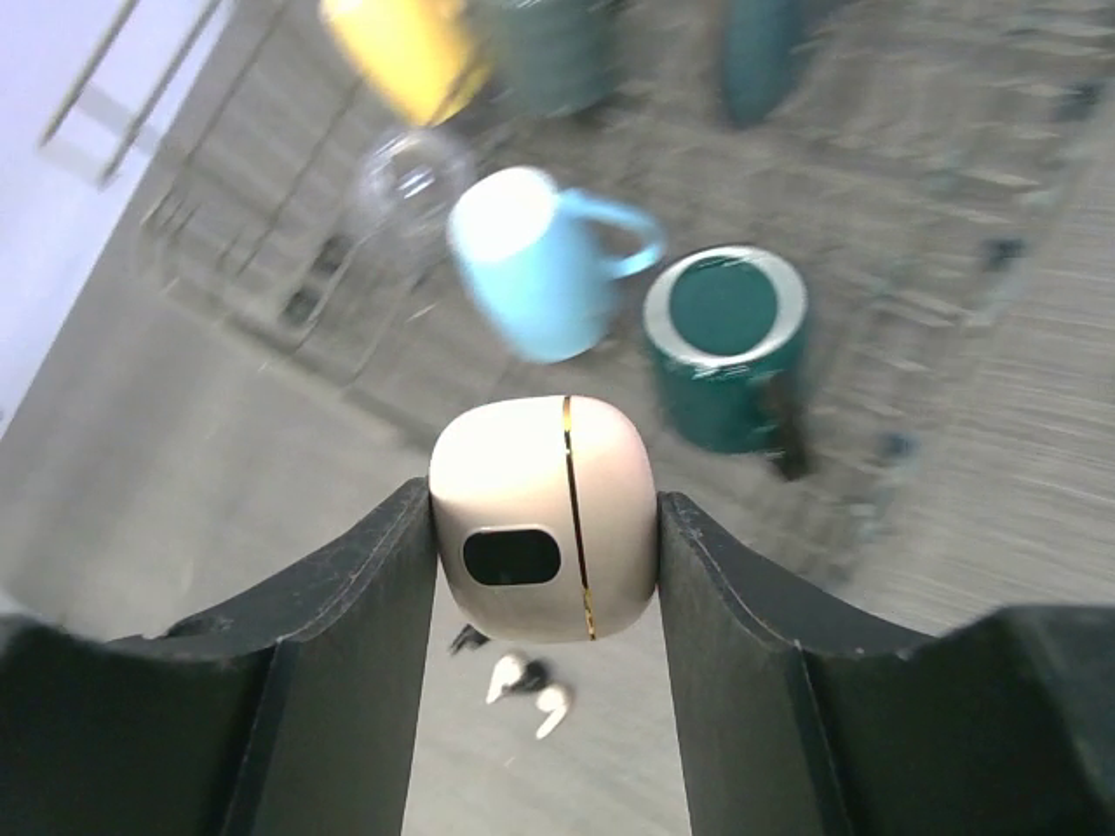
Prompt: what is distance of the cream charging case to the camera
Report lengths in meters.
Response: 0.124 m

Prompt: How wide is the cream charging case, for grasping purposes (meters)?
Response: 0.042 m

